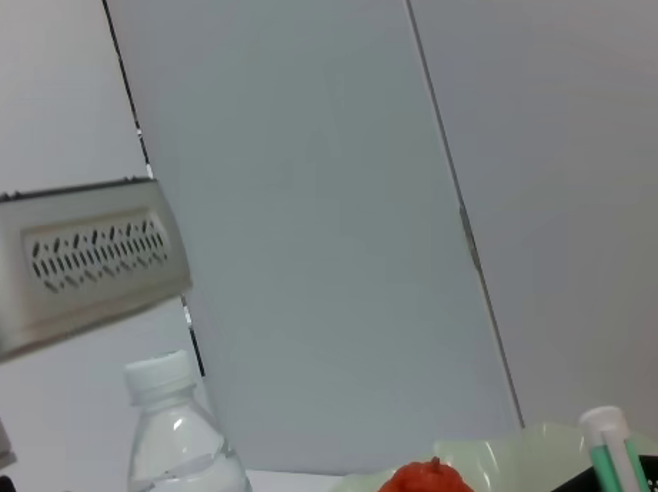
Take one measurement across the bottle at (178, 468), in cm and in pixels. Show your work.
Physical size ≈ 5.4 cm
Edge pixels: (129, 478), (238, 456)
Size in pixels = √((238 − 129)² + (478 − 456)²) = 111 px
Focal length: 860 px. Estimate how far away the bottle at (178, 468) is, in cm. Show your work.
Depth = focal length × physical size / size in pixels = 860 × 5.4 / 111 = 41.8 cm
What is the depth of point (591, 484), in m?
0.31
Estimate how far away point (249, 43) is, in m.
0.80
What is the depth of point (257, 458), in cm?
90.5
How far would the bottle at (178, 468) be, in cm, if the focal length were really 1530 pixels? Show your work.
Depth = focal length × physical size / size in pixels = 1530 × 5.4 / 111 = 74.4 cm
